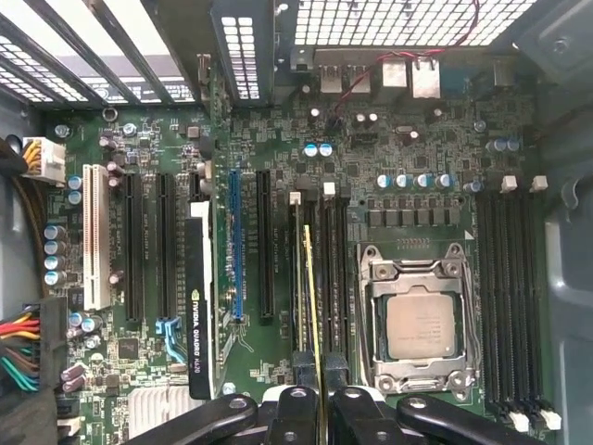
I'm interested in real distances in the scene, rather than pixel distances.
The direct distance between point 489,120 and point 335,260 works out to 142 millimetres.
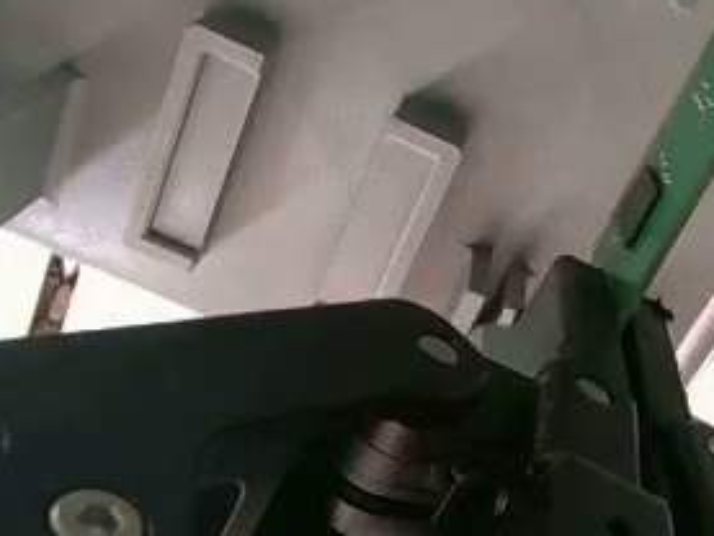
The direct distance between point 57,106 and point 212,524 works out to 174 millimetres.
